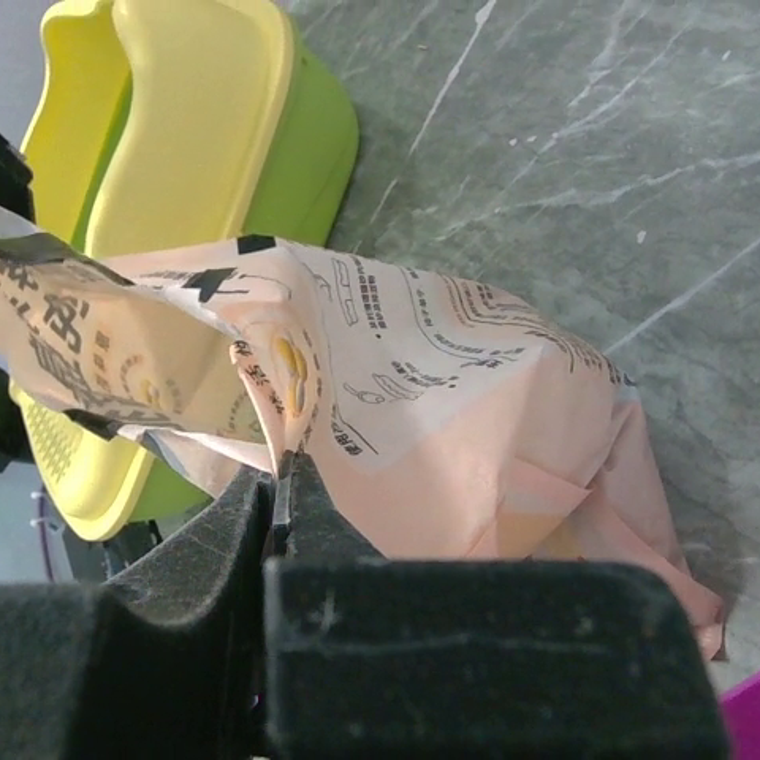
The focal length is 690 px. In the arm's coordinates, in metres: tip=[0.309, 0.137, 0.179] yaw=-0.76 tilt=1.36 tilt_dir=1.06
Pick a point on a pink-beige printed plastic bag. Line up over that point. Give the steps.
Pink-beige printed plastic bag: pixel (258, 347)
Spot straight below the gripper: (350, 476)
Error right in the image ≈ 0.002 m
Error up in the image ≈ 0.024 m
Image right, in the arm's axes = (cos(yaw), sin(yaw)) = (cos(-0.76), sin(-0.76)) = (0.725, -0.689)
Image up, in the arm's axes = (-sin(yaw), cos(yaw)) = (0.689, 0.725)
Move = error right × image right + error up × image up = 0.002 × (0.725, -0.689) + 0.024 × (0.689, 0.725) = (0.018, 0.016) m
New position = tip + move = (0.309, 0.137) + (0.018, 0.016) = (0.327, 0.153) m
Distance to move = √(0.018² + 0.016²) = 0.024 m
Lined up before moving (within 0.02 m)? 0.024 ≥ 0.02, so no
